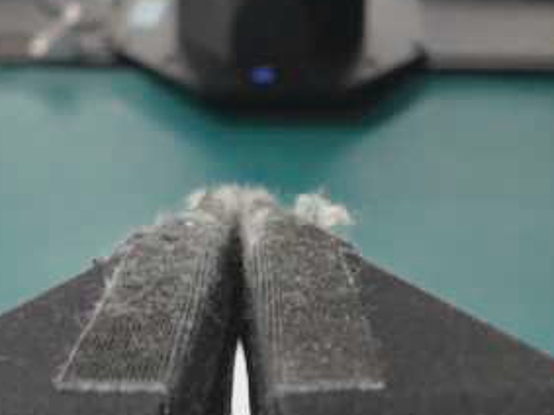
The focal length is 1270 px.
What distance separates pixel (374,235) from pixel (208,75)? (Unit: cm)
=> roughly 17.2 centimetres
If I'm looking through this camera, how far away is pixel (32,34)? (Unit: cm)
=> roughly 84.4 centimetres
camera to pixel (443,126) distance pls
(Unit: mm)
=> roughly 776 millimetres
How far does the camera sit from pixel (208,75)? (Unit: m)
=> roughly 0.777 metres
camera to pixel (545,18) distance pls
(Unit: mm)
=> roughly 920 millimetres
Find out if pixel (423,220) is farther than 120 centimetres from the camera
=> nope
